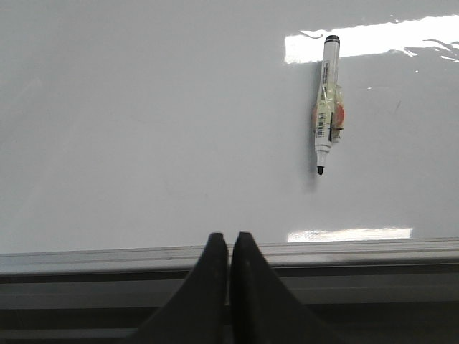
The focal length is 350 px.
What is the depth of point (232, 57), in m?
0.376
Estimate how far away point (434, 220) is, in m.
0.313
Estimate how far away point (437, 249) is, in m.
0.306
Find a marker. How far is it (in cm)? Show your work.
Location: (325, 103)
Edge pixels: (321, 174), (330, 35)
Apparent size = sqrt((330 - 321)**2 + (174 - 35)**2) = 139 px
Real size ~ 13.8 cm
Depth = focal length * real size / apparent size = 350 * 13.8 / 139 = 34.7 cm
